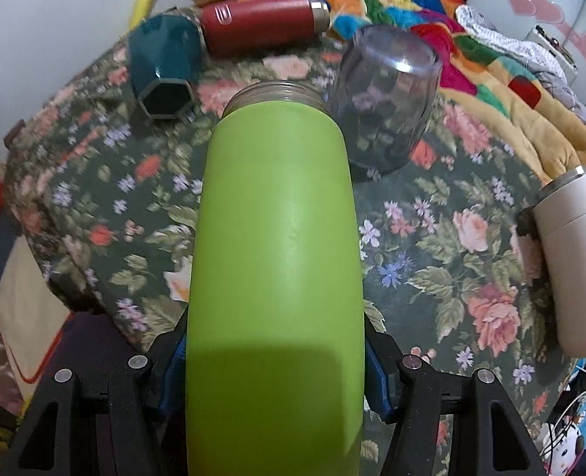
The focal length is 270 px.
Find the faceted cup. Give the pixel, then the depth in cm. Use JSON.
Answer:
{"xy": [164, 63], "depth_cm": 14.9}

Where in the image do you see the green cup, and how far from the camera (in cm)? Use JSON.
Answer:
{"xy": [275, 259], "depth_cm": 7.6}

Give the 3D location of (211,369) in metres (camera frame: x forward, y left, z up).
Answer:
(0.068, 0.023, -0.038)

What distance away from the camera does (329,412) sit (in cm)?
6.4

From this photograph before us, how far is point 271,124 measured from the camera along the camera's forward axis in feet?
0.299

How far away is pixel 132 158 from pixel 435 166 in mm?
238

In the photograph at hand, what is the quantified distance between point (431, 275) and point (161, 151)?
21.2 cm

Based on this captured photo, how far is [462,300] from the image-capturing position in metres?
0.150

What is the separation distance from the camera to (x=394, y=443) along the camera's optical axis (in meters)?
0.048

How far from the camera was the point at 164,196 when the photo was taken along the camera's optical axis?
169 mm

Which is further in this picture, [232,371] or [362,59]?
[362,59]

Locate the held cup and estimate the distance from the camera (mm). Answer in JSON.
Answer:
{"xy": [275, 285], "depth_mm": 73}

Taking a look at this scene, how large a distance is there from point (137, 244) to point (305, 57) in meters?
0.229

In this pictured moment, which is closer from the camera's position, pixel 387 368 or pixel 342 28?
pixel 387 368

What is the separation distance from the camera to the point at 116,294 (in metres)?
0.146

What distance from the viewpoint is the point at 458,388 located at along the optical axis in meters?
0.065

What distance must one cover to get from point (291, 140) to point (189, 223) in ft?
0.331

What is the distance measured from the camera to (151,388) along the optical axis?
0.204 feet

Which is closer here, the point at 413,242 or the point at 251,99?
the point at 251,99

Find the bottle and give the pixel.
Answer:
(580,259)

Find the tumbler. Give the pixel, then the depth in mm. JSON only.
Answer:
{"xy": [388, 93], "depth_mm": 124}

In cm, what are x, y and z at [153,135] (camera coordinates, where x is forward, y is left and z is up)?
(18.8, 11.3, 8.5)
